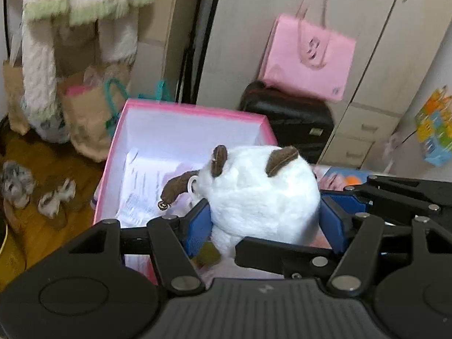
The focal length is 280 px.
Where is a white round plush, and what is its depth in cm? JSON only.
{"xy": [249, 204], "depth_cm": 13.4}
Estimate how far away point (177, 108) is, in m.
0.36
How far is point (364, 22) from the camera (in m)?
1.00
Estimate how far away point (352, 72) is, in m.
1.14
